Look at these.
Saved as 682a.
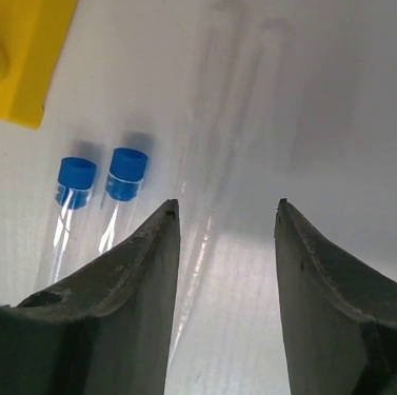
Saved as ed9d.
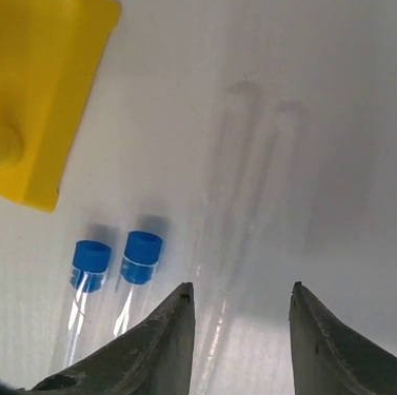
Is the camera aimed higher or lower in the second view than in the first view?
higher
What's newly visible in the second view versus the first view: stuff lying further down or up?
up
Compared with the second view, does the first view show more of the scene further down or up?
down
